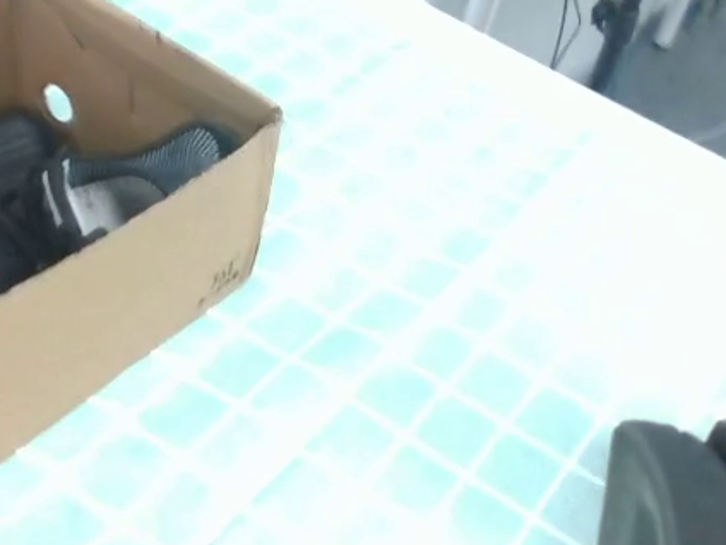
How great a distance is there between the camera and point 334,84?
0.750 metres

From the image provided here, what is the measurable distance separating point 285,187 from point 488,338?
0.167 metres

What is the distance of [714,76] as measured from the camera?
7.859 feet

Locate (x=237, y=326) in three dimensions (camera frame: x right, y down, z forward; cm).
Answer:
(-6.8, 2.9, 55.4)

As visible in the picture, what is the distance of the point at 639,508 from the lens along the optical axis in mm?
102

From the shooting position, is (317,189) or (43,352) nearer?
(43,352)

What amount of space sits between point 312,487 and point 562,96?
1.346 feet

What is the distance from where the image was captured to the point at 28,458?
0.474 metres

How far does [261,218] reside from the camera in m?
0.537

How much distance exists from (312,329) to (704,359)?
0.218 meters

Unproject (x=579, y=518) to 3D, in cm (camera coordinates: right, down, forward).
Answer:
(10.2, 11.6, 49.7)

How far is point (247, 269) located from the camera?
1.841ft

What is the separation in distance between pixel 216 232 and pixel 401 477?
0.149m

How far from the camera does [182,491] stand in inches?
18.67

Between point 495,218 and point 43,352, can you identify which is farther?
point 495,218

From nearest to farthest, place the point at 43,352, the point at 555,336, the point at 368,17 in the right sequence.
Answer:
the point at 43,352 → the point at 555,336 → the point at 368,17

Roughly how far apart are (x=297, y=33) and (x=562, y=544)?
0.463 meters

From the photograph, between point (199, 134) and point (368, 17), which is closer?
point (199, 134)

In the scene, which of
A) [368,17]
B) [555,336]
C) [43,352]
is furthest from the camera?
[368,17]

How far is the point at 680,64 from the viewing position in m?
2.417

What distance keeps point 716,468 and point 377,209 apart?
0.551 m

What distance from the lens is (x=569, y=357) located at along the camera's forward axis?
573 mm

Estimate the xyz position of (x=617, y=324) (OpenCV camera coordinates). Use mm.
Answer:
(143, 30, 598)
